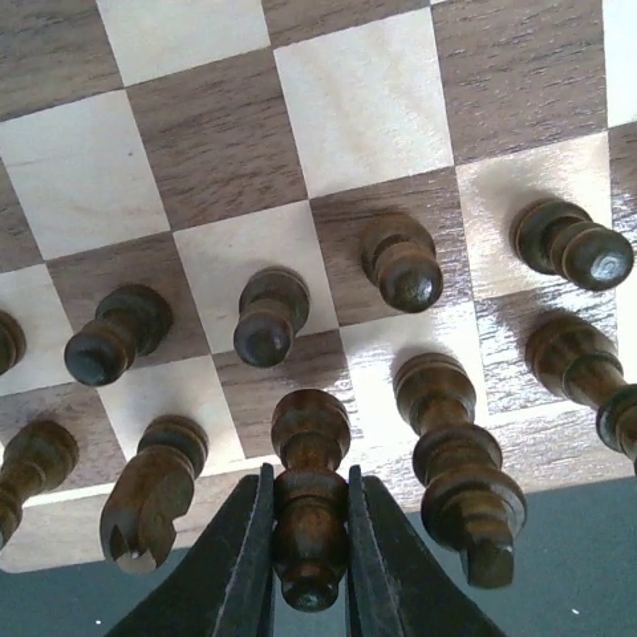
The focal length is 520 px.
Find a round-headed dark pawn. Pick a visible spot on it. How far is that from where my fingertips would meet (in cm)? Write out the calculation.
Where the fingertips would meet: at (313, 502), depth: about 9.6 cm
Round-headed dark pawn: at (132, 321), depth: about 10.6 cm
Ahead = object depth - fingertip depth = 10.6 - 9.6 = 1.0 cm
Right of the fingertips: about -3.7 cm
Down from the fingertips: about -3.3 cm
Straight-line distance = sqrt(ahead^2 + right^2 + down^2) = sqrt(1.0^2 + (-3.7)^2 + (-3.3)^2) = 5.1 cm
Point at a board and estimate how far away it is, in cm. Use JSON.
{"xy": [82, 149], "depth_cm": 10.8}
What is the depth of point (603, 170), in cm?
10.5
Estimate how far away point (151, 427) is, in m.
0.13
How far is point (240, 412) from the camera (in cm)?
12.8
